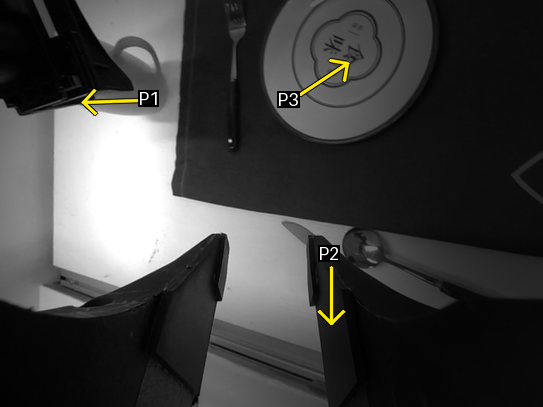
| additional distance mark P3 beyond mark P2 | 24 cm |
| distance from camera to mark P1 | 36 cm |
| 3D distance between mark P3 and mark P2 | 31 cm |
